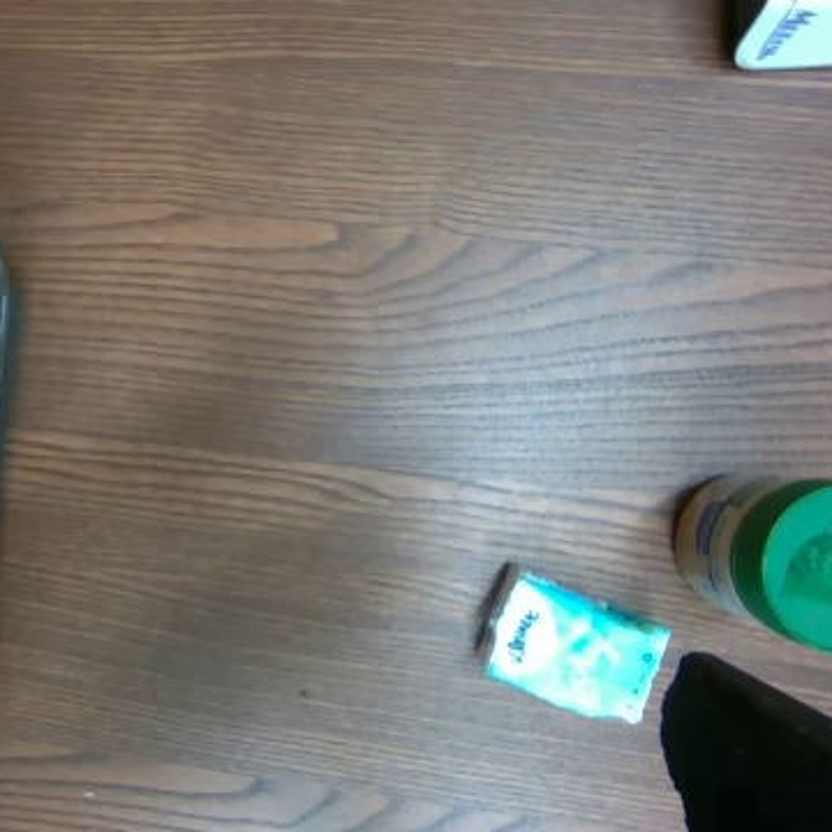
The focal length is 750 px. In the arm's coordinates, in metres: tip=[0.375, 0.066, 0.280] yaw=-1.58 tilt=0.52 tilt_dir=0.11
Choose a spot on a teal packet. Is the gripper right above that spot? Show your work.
Teal packet: at (574, 650)
Spot straight below the gripper: (343, 517)
Offset right in the picture ≈ 0.107 m
Offset up in the picture ≈ -0.057 m
Picture right, in the arm's axes = (cos(yaw), sin(yaw)) = (cos(-1.58), sin(-1.58)) = (-0.009, -1.000)
Picture up, in the arm's axes = (-sin(yaw), cos(yaw)) = (1.000, -0.009)
Move = offset right × picture right + offset up × picture up = 0.107 × (-0.009, -1.000) + (-0.057) × (1.000, -0.009) = (-0.058, -0.106) m
Target = tip + move = (0.375, 0.066) + (-0.058, -0.106) = (0.317, -0.040) m
Distance to move = √((-0.058)² + (-0.106)²) = 0.121 m
Lined up (within 0.02 m)? 0.121 ≥ 0.02, so no
